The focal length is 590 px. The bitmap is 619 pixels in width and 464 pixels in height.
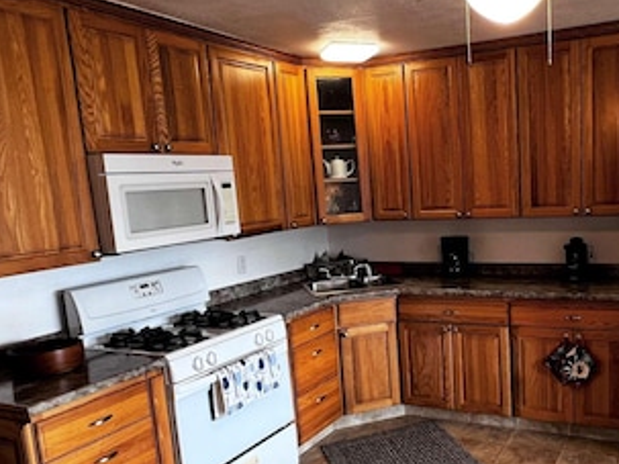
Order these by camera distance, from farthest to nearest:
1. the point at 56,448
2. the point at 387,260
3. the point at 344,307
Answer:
the point at 387,260 → the point at 344,307 → the point at 56,448

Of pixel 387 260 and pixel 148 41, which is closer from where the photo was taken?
pixel 148 41

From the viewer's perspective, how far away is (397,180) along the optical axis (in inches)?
157

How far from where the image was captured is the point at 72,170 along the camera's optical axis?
2730 millimetres

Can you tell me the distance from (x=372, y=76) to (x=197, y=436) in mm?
2510

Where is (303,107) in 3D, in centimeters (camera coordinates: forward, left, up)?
(403, 0, 81)

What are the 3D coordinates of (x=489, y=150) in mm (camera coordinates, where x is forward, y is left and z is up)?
(3615, -1148, 520)

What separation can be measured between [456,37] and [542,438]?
2.48 metres

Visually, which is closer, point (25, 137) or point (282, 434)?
point (25, 137)

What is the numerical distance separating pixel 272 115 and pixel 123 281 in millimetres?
1317

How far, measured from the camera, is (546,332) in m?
3.26

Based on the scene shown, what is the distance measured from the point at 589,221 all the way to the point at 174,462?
277 centimetres

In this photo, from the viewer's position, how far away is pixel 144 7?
3.00 m

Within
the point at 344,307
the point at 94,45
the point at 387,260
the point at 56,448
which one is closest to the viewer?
the point at 56,448

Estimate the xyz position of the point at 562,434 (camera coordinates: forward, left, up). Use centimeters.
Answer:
(332, -156, -125)

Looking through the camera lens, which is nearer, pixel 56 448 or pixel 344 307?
pixel 56 448

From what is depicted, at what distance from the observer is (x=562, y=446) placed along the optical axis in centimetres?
318

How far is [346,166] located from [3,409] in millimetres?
2518

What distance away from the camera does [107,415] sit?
2441mm

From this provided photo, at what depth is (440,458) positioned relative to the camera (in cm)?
321

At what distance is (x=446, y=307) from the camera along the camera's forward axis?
3.61m

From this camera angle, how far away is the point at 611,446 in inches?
122

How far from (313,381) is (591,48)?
2552mm
